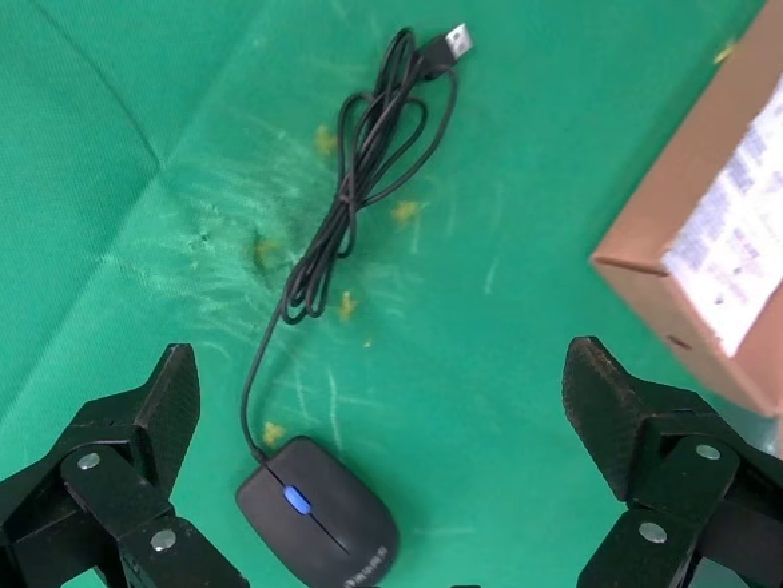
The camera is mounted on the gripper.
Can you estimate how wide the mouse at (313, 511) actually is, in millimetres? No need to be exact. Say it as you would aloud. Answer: fifty-nine millimetres
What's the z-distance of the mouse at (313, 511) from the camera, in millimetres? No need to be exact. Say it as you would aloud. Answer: three hundred nine millimetres
